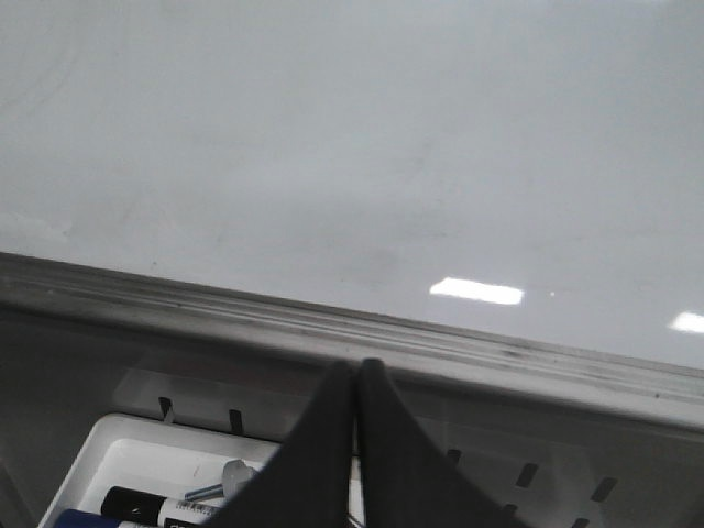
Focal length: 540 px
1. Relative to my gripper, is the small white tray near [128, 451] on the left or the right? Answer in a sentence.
The lateral correction needed for the small white tray near [128, 451] is to the left.
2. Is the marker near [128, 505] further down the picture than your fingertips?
Yes.
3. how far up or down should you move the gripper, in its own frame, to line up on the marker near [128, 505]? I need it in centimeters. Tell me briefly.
Go 15.5 cm down.
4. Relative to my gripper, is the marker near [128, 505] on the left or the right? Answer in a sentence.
The lateral correction needed for the marker near [128, 505] is to the left.
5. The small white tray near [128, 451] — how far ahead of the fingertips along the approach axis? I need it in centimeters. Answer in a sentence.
The forward distance from the fingertips along the gripper's axis to the small white tray near [128, 451] is 15.4 cm.
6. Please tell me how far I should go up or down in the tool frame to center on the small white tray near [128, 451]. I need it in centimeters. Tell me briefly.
It's 14.4 cm down in the gripper's frame.
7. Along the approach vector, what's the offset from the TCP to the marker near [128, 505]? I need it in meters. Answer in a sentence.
Moving straight along its axis, the tool tip reaches the level of the marker near [128, 505] after 0.125 m.
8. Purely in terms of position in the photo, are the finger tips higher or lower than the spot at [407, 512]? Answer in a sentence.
In the photo, the finger tips appear higher than the spot at [407, 512].
